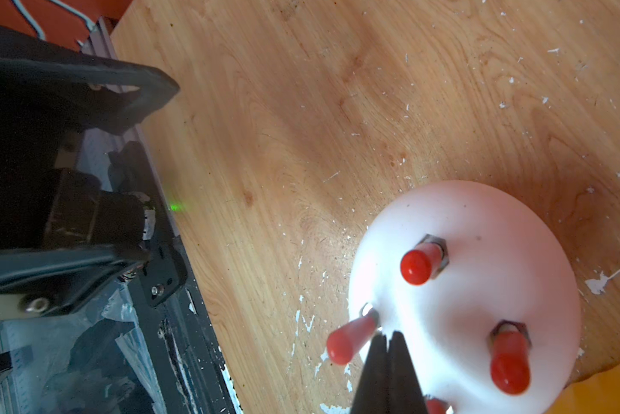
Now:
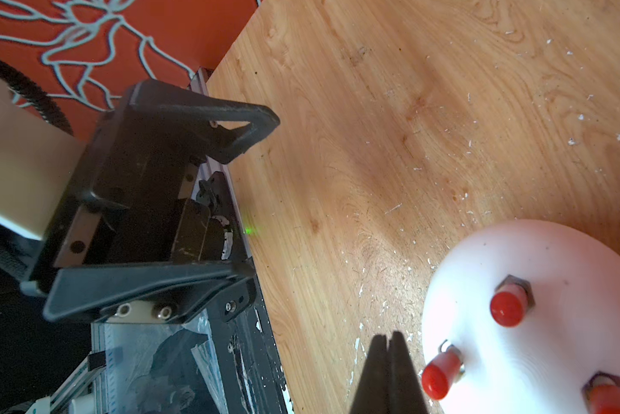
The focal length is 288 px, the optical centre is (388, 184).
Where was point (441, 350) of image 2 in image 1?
[362, 313]
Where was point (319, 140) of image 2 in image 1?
[250, 104]
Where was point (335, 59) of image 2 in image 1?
[264, 11]
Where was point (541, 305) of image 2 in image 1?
[454, 261]
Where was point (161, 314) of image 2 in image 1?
[32, 307]
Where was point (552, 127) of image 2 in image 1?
[485, 90]
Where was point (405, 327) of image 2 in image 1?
[345, 295]
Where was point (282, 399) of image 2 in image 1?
[222, 379]
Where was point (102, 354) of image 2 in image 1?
[5, 355]
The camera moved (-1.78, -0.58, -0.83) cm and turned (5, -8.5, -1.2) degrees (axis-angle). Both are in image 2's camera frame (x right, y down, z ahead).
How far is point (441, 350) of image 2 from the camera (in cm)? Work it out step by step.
Same point in image 1: (362, 313)
Lens distortion: small, but non-square pixels can throw off triangulation
Estimated depth ≈ 13.1 cm
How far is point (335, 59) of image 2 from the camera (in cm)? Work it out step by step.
Same point in image 1: (264, 11)
Lens distortion: small, but non-square pixels can throw off triangulation
Estimated depth ≈ 34.9 cm
